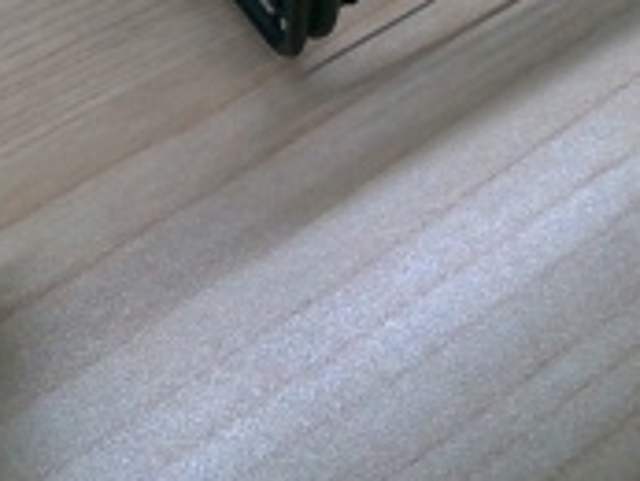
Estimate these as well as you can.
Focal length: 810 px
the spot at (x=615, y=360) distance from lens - 4.0 in
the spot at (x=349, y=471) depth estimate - 3.8 in
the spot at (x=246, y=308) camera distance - 4.0 in
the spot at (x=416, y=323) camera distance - 4.0 in
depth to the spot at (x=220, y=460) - 3.7 in
